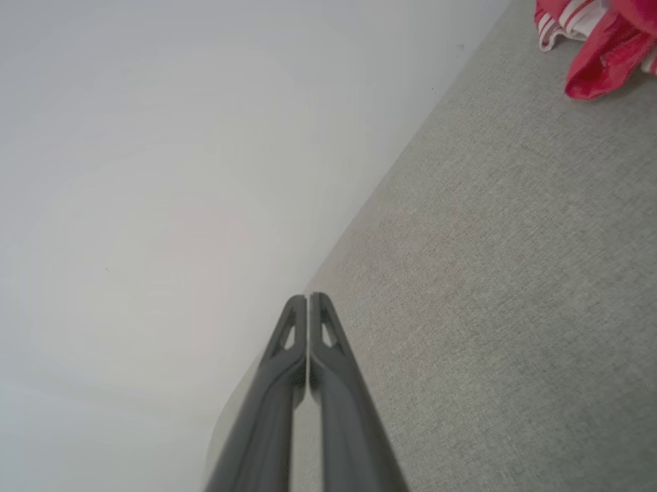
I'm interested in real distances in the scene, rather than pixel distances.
Straight-line distance, the spot at (68,133) to the spot at (652,417): 0.62 m.
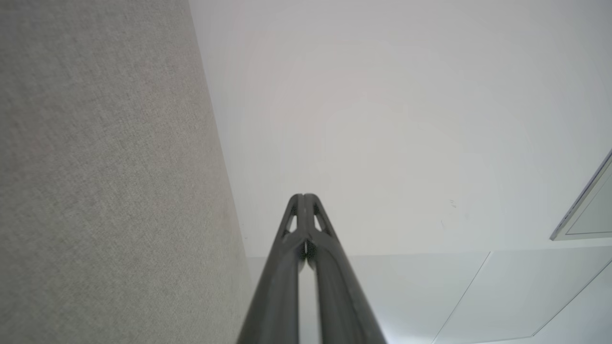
Straight-line distance, the spot at (143,69) to the spot at (179,80): 0.07 m.
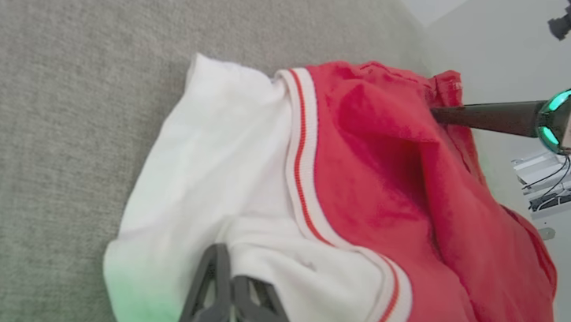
Straight-line distance, the spot at (12,28) to the spot at (118,25): 0.03 m.
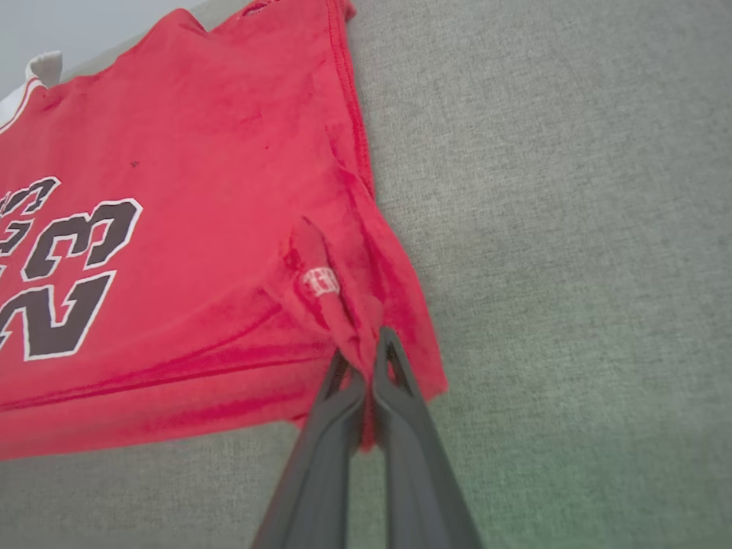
Straight-line distance, the spot at (357,67) to the spot at (575,294): 0.16 m.
